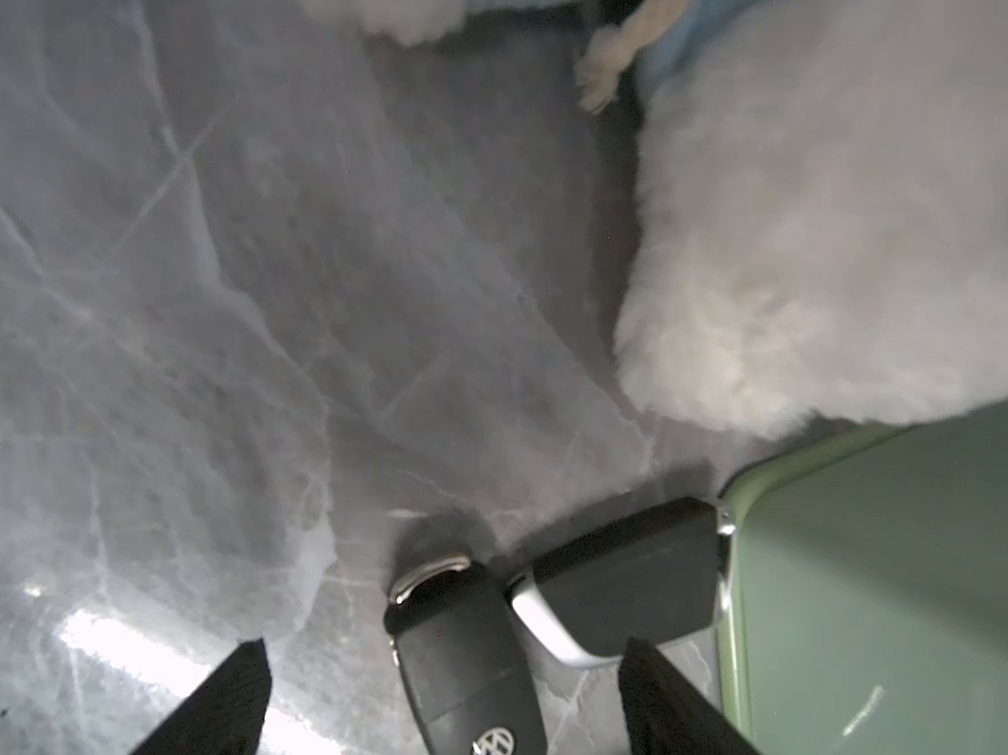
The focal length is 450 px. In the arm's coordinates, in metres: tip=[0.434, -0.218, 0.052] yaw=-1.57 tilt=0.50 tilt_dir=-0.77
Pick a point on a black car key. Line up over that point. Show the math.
Black car key: at (459, 656)
Going straight down, the gripper lands at: (425, 611)
Gap right in the picture: about 0.009 m
Gap up in the picture: about -0.013 m
Picture right, in the arm's axes = (cos(yaw), sin(yaw)) = (cos(-1.57), sin(-1.57)) = (0.001, -1.000)
Picture up, in the arm's axes = (-sin(yaw), cos(yaw)) = (1.000, 0.001)
Move = gap right * picture right + gap up * picture up = 0.009 * (0.001, -1.000) + (-0.013) * (1.000, 0.001) = (-0.013, -0.009) m
Target = tip + move = (0.434, -0.218) + (-0.013, -0.009) = (0.421, -0.227) m
Distance to move = sqrt((-0.013)^2 + (-0.009)^2) = 0.016 m
Lined up already (within 0.02 m)? 0.016 < 0.02, so yes
